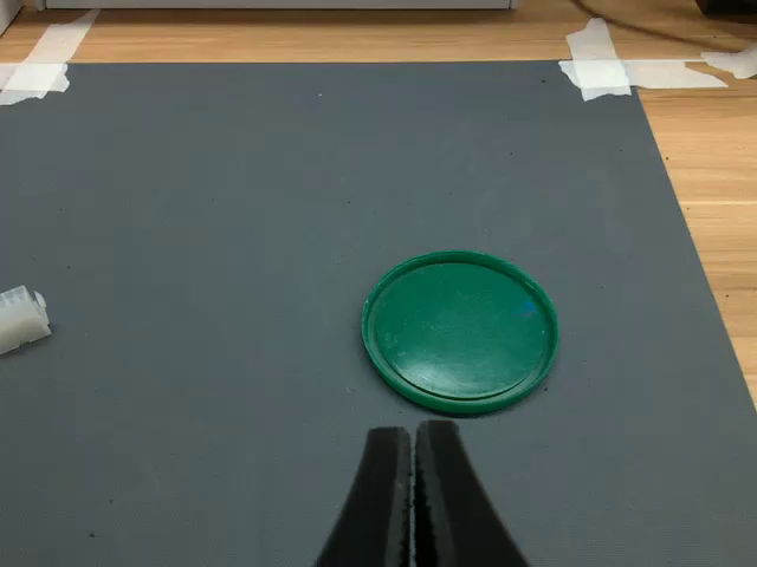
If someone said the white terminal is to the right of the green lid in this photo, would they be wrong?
Yes

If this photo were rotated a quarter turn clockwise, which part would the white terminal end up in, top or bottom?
Top

